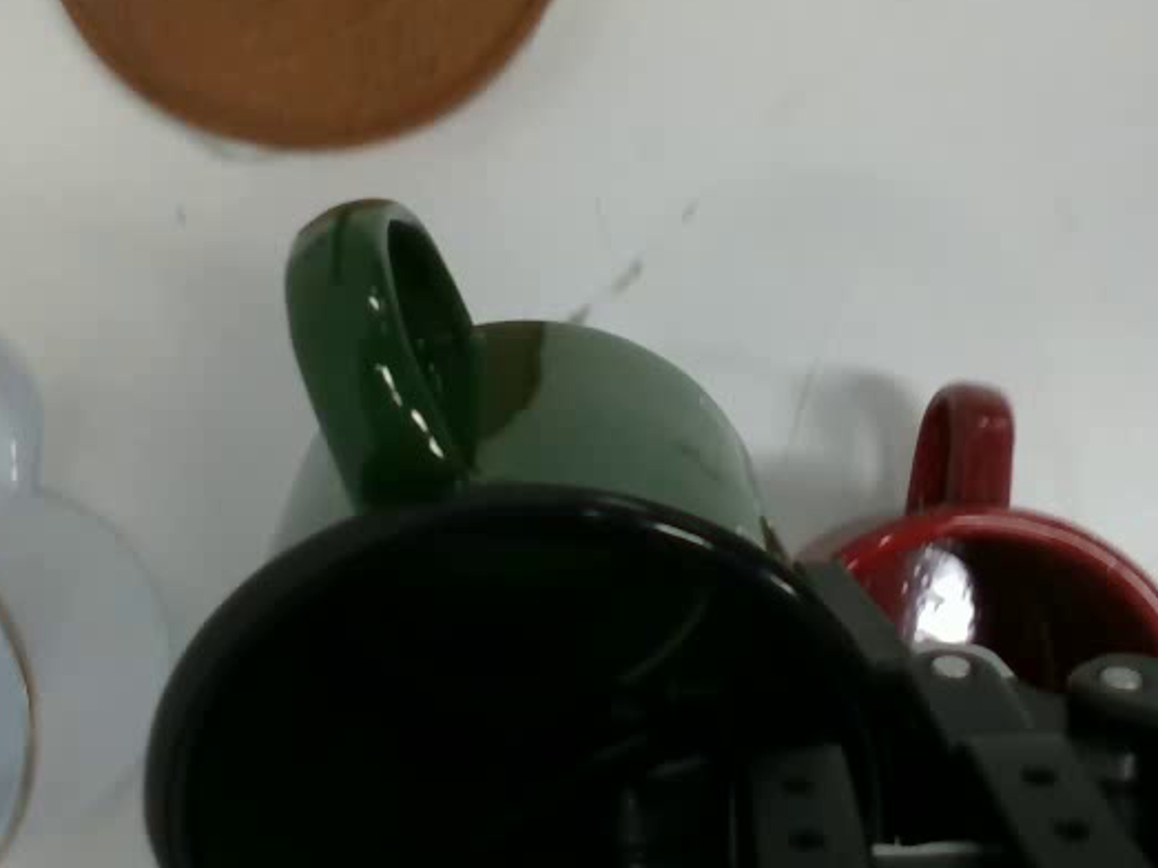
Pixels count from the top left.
Input: Before I do anything, I need to know how wide the handle near <966, 426> is.
Output: around 24mm
